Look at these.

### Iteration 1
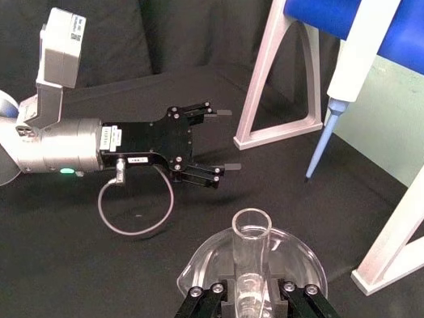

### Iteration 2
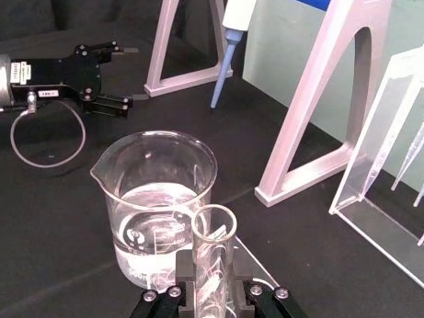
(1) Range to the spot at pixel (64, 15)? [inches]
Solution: 30.3
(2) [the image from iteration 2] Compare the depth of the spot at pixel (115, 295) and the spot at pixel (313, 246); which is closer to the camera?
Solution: spot at pixel (115, 295)
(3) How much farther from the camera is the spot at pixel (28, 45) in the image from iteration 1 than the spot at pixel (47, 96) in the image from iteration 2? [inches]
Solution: 9.6
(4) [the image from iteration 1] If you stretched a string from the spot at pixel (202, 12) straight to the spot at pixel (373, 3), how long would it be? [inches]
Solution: 20.9
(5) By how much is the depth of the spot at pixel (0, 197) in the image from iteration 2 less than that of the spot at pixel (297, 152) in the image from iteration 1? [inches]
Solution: 4.5
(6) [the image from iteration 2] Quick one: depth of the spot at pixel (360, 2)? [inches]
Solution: 12.1
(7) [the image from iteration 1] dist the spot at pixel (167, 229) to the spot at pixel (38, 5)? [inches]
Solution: 19.6
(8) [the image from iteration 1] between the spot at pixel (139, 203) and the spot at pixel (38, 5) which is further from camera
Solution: spot at pixel (38, 5)
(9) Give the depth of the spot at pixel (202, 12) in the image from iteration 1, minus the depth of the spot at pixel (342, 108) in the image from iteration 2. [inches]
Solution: -5.5
